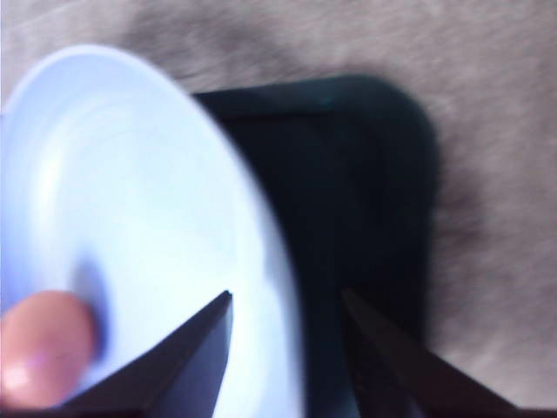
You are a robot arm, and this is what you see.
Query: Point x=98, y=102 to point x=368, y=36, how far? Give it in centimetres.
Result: 10.7 centimetres.
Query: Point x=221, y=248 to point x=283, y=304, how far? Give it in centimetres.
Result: 3.1 centimetres.
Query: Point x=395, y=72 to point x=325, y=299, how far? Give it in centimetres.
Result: 7.1 centimetres.
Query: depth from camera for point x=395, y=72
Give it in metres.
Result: 0.110 metres.
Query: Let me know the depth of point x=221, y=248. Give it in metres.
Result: 0.144 metres.
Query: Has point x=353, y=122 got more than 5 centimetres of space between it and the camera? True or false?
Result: True.
